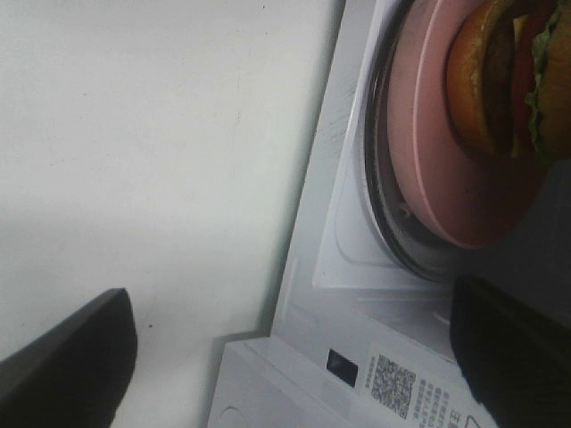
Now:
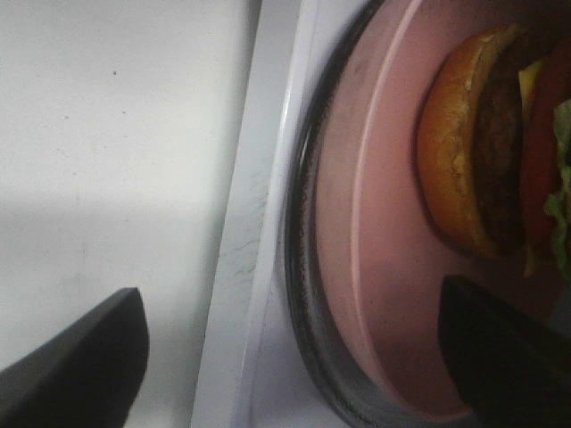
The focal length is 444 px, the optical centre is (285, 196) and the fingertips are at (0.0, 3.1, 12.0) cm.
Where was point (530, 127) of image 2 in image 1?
[518, 52]
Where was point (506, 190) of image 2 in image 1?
[502, 93]
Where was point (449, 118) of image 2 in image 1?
[469, 48]
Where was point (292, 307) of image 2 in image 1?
[366, 164]
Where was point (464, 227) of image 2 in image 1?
[474, 122]
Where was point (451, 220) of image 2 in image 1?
[466, 117]
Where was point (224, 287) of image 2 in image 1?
[321, 148]
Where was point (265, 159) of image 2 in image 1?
[355, 65]
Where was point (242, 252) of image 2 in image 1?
[335, 124]
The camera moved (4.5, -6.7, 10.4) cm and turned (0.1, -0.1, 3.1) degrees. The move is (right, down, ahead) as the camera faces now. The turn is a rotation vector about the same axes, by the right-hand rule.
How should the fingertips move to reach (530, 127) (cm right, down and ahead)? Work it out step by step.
Same point in image 1: (518, 52)
Lens distortion: small
Without the rotation = (518, 52) rotated by (-0.1, 0.1, -3.1) degrees = (511, 40)
Shift in y = 40 - 127 = -87 px
Pixels from centre = 40 - 196 = -156 px
Depth = (focal length * move down - pixels from centre * move ahead) / shift = (444 * (-6.7) - (-156) * 10.4) / (-87) = (-2974.8 - (-1622.4)) / (-87) = -1352.4 / (-87) = 15.5 cm
Right of the camera ≈ 8.4 cm
Down from the camera ≈ -2.4 cm
Offset = (right, down, depth) - fingertips = (8.4, -2.4, 15.5) - (0.0, 3.1, 12.0) = (8.4, -5.5, 3.5) cm
Is that point where the fingertips would close? no
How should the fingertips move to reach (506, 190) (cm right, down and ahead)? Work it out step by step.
Same point in image 1: (502, 93)
Lens distortion: small
Without the rotation = (502, 93) rotated by (-0.1, 0.1, -3.1) degrees = (497, 82)
Shift in y = 82 - 190 = -108 px
Pixels from centre = 82 - 196 = -114 px
Depth = (focal length * move down - pixels from centre * move ahead) / shift = (444 * (-6.7) - (-114) * 10.4) / (-108) = (-2974.8 - (-1185.6)) / (-108) = -1789.2 / (-108) = 16.6 cm
Right of the camera = (x - centre x) * depth / focal length = (506 - 285) * 16.6 / 444 = 8.3 cm
Down from the camera = (y - centre y) * depth / focal length = (190 - 196) * 16.6 / 444 = -0.2 cm
Offset = (right, down, depth) - fingertips = (8.3, -0.2, 16.6) - (0.0, 3.1, 12.0) = (8.3, -3.3, 4.6) cm
Is that point where the fingertips would close? no
